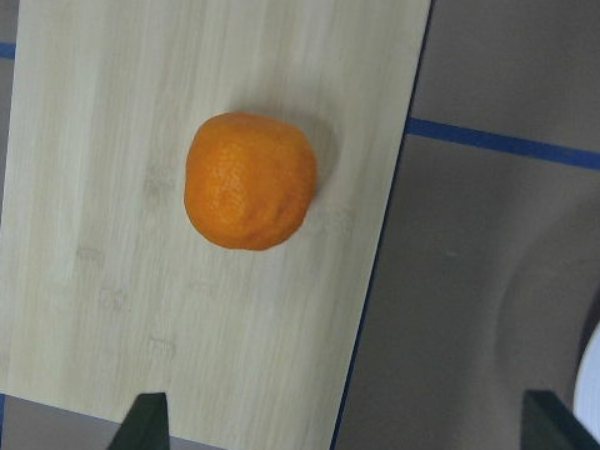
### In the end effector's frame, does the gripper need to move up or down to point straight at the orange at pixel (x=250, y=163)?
up

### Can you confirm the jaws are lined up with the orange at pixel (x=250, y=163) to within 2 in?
nope

